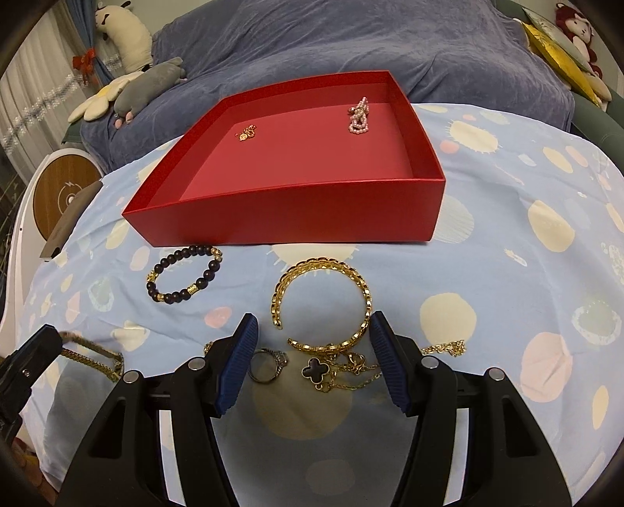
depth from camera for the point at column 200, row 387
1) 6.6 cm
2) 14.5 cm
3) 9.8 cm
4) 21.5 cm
1) 6.6 cm
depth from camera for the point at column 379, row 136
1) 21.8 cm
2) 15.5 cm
1) 21.8 cm
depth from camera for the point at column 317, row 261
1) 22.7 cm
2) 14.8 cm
2) 14.8 cm
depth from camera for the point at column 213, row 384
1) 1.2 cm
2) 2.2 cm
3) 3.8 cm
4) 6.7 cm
4) 6.7 cm
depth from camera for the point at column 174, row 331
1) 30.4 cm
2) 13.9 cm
2) 13.9 cm
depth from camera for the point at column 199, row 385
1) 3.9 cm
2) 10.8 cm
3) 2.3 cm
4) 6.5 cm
4) 6.5 cm
